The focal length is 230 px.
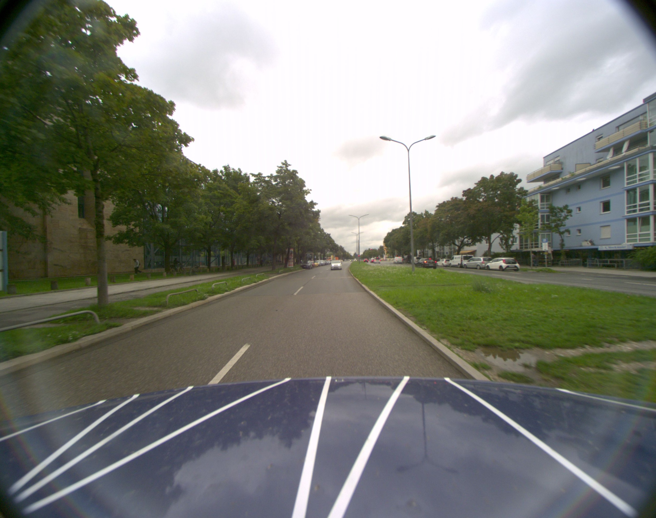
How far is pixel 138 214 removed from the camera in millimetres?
17794

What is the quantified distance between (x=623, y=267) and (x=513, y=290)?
25.1 metres

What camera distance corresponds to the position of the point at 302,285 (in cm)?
1474

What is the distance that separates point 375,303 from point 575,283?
535 inches

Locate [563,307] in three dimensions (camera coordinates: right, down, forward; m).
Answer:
(6.51, 1.26, 6.39)

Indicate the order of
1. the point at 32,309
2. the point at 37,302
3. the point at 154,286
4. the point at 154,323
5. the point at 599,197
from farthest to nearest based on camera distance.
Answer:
the point at 599,197
the point at 154,286
the point at 37,302
the point at 32,309
the point at 154,323

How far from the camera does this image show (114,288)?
12875 millimetres

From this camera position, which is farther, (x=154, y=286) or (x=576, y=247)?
(x=576, y=247)

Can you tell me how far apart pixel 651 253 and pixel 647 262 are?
2.74ft

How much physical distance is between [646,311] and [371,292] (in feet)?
24.6

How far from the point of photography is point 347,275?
21913 mm

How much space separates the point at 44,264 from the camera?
21.1 metres

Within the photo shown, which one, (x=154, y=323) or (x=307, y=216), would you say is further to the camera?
(x=307, y=216)

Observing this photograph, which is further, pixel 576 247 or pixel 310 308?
pixel 576 247

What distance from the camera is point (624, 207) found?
22.4m

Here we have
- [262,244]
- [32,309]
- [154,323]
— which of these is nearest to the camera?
[154,323]

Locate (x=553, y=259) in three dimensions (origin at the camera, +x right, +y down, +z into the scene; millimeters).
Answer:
(28592, -325, 29416)

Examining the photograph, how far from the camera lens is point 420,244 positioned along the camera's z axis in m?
61.2

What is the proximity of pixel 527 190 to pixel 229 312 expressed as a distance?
4074cm

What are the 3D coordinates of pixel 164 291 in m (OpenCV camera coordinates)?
(-8.61, 1.57, 12.02)

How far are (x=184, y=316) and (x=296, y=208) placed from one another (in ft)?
65.7

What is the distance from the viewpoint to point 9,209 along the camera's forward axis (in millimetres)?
17424

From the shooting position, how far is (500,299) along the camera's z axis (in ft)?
23.8
